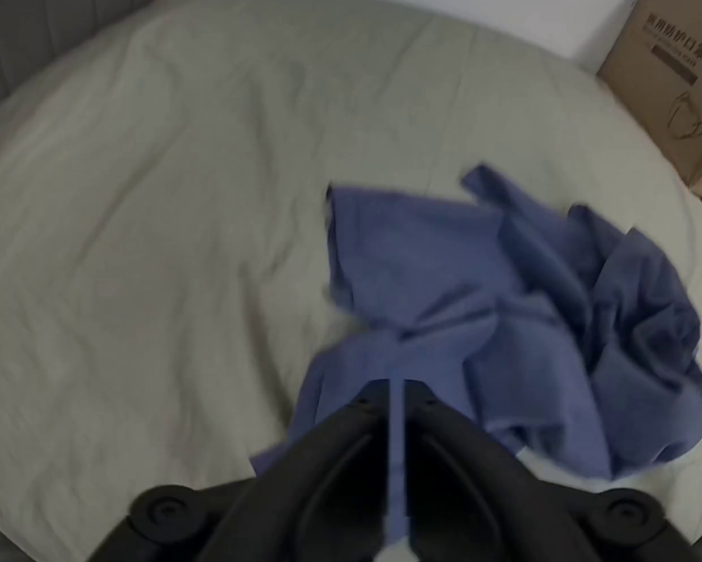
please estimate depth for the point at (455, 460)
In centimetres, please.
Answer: I'd estimate 6.7 centimetres.
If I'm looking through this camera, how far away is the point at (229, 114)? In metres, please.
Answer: That's 0.301 metres.
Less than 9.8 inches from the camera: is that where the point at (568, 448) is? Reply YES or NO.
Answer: YES
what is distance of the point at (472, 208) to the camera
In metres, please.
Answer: That's 0.255 metres.
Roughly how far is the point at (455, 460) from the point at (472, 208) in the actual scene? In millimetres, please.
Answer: I get 229 millimetres.
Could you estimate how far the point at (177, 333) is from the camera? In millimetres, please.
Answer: The depth is 191 millimetres.
